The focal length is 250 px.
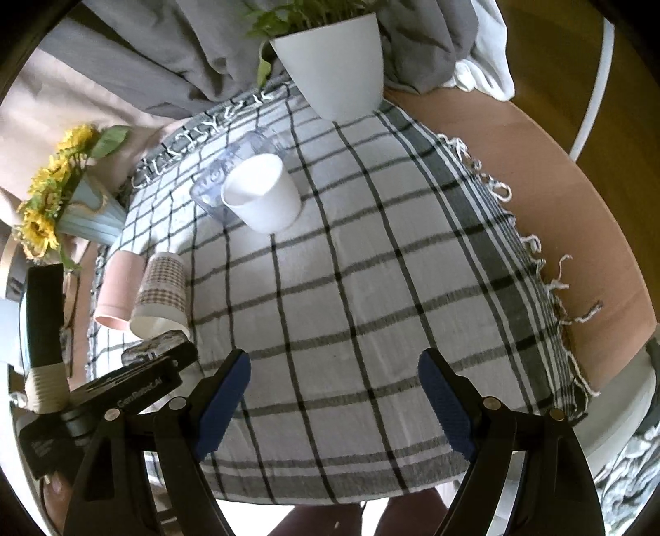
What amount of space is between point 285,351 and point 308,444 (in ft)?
0.278

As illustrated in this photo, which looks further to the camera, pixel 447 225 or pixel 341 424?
pixel 447 225

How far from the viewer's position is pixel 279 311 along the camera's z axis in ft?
0.760

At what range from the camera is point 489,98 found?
0.274 meters

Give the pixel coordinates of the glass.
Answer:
(155,344)

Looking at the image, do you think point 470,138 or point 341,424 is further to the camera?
point 470,138

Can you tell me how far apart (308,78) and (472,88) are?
0.901ft

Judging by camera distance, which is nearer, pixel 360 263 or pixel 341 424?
pixel 341 424

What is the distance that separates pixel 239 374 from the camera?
97mm

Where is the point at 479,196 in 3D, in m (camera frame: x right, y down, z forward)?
(0.145, -0.086, 0.212)

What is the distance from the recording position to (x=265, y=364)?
217 mm

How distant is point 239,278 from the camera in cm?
25.9

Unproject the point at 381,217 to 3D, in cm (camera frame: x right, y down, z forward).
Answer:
(4.6, -6.4, 23.7)

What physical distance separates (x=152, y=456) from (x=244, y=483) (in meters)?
0.161

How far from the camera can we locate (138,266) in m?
0.292

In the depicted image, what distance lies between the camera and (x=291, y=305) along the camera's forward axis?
23.1cm

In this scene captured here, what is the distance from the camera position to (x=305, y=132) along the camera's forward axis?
0.323m

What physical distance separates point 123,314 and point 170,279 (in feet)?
0.349
